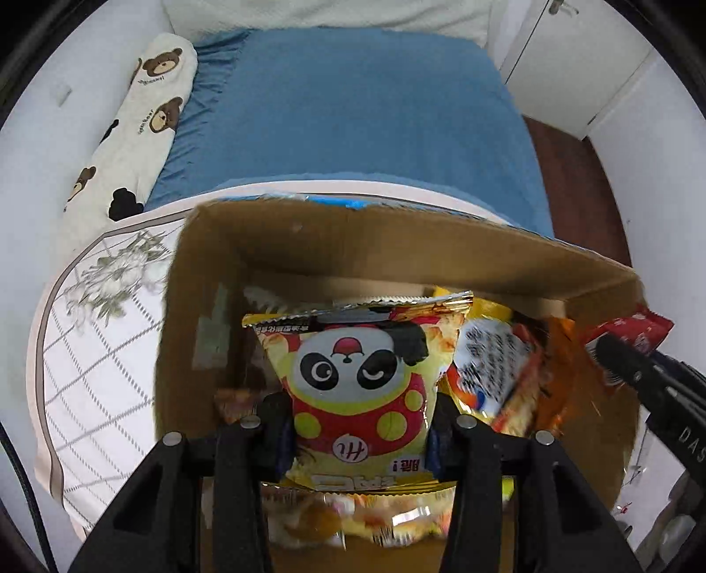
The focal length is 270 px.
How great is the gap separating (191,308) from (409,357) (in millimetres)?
105

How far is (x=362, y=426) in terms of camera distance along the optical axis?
0.259ft

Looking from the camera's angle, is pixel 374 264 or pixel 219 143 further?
pixel 219 143

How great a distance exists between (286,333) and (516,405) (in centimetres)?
18.4

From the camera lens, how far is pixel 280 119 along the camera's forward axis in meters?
0.629

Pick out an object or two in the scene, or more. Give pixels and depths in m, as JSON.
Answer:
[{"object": "yellow panda snack bag", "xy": [360, 388], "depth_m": 0.082}, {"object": "open cardboard box", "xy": [282, 251], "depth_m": 0.158}, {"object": "blue bed", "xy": [353, 115], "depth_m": 0.631}]

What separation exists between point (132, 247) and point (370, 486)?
0.329 meters

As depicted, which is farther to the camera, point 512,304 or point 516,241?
point 512,304

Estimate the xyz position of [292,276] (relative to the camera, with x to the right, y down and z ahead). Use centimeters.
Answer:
(-4.6, -1.8, 19.7)

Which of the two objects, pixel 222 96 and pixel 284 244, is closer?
pixel 284 244

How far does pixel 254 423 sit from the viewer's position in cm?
7.6

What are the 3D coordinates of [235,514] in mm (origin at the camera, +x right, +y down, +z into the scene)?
(-26, 48, 41)

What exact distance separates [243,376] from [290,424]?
0.337 ft

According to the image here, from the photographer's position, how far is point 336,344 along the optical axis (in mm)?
88

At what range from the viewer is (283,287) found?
0.196m

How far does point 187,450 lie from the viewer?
62mm

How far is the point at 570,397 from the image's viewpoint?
0.177 metres

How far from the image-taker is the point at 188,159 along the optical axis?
2.015 feet
